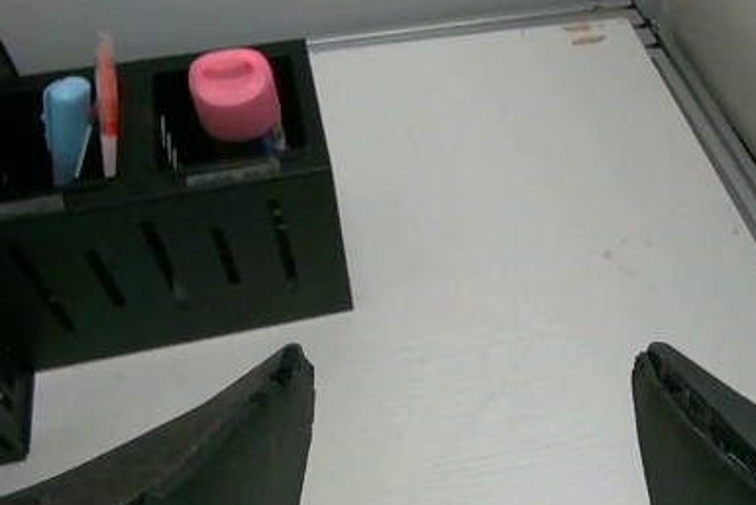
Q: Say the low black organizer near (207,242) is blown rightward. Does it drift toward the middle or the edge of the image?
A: the middle
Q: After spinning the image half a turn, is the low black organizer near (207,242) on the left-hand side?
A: no
